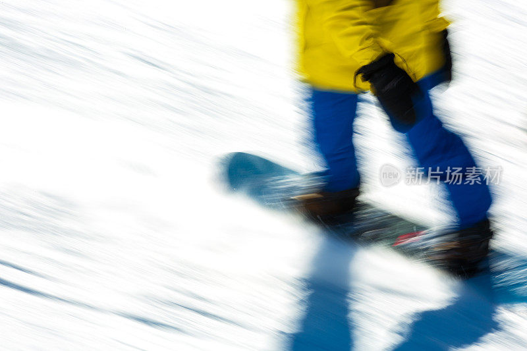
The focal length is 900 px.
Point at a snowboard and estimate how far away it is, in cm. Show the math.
Location: (294, 184)
Edge pixels: (221, 164), (417, 253)
Size in pixels = sqrt((417 - 221)**2 + (253 - 164)**2) = 215 px
True size ~ 74.6 cm
Depth = focal length * true size / size in pixels = 900 * 74.6 / 215 = 312.3 cm
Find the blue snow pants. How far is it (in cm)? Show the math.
Location: (417, 137)
Edge pixels: (311, 114), (487, 186)
Size in pixels = sqrt((487 - 311)**2 + (186 - 114)**2) = 190 px
True size ~ 60.7 cm
Depth = focal length * true size / size in pixels = 900 * 60.7 / 190 = 287.5 cm
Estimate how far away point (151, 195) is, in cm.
299.7
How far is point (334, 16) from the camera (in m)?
2.636
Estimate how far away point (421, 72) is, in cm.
278.9
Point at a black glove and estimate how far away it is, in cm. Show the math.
Location: (392, 87)
Edge pixels: (373, 61), (414, 122)
Size in pixels = sqrt((414 - 373)**2 + (122 - 61)**2) = 73 px
True size ~ 21.6 cm
Depth = focal length * true size / size in pixels = 900 * 21.6 / 73 = 266.3 cm
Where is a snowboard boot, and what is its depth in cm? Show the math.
Location: (452, 247)
Edge pixels: (394, 245), (488, 248)
Size in pixels = sqrt((488 - 394)**2 + (248 - 245)**2) = 94 px
True size ~ 29.6 cm
Depth = focal length * true size / size in pixels = 900 * 29.6 / 94 = 283.4 cm
